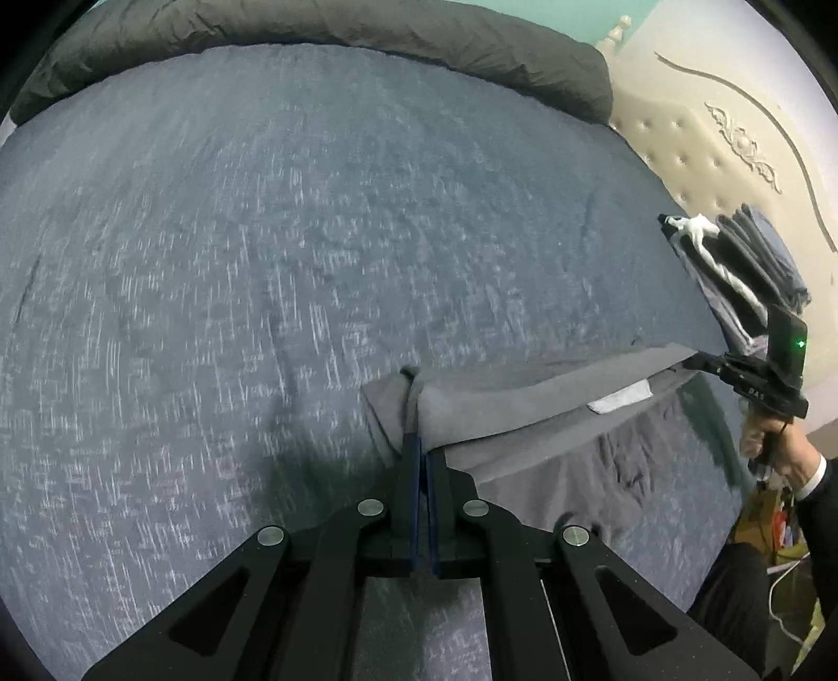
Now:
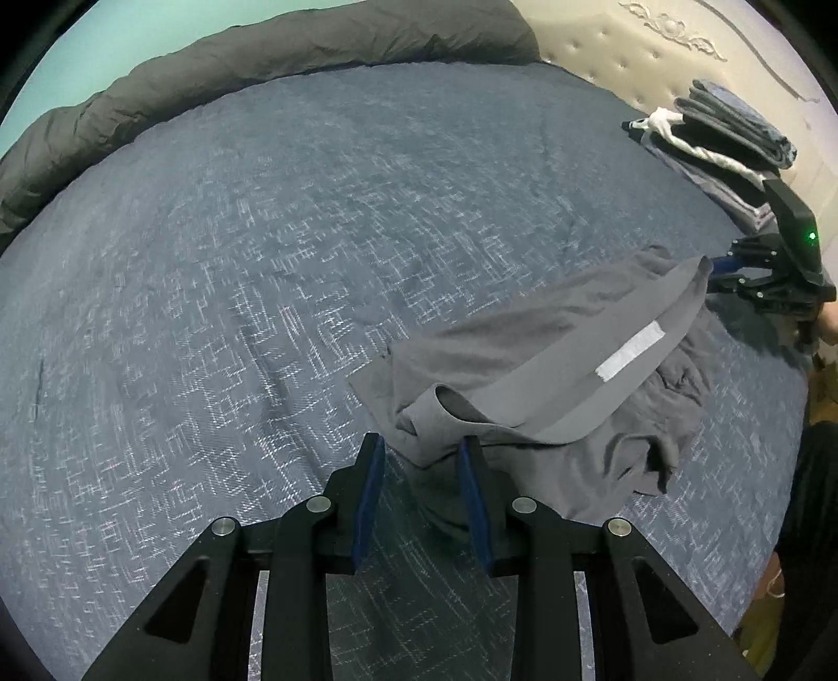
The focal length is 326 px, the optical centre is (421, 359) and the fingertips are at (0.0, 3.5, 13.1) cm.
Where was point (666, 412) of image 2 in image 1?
[612, 504]
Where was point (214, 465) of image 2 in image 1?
[210, 445]
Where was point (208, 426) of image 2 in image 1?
[212, 404]
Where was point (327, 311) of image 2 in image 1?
[355, 326]
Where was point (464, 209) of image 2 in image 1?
[501, 264]
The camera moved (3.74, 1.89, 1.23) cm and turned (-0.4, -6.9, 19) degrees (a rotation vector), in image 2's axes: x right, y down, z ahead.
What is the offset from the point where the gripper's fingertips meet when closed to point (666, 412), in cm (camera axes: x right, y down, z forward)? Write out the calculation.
Match in image 1: (612, 504)
Lens distortion: too large to triangulate
Estimated depth ~ 18.1 cm
Right of the camera ~ 17.5 cm
Down from the camera ~ 3.8 cm
From the fingertips = (right, down, depth) - fingertips = (17.5, 3.8, 18.1) - (0.0, 3.5, 13.1) = (17.5, 0.3, 5.0) cm
Between the fingers? no
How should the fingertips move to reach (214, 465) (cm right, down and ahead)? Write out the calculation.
Match in image 1: (210, 445)
Lens distortion: too large to triangulate
Estimated depth ~ 14.2 cm
Right of the camera ~ -11.0 cm
Down from the camera ~ 5.7 cm
From the fingertips = (right, down, depth) - fingertips = (-11.0, 5.7, 14.2) - (0.0, 3.5, 13.1) = (-11.0, 2.2, 1.1) cm
Between the fingers? no
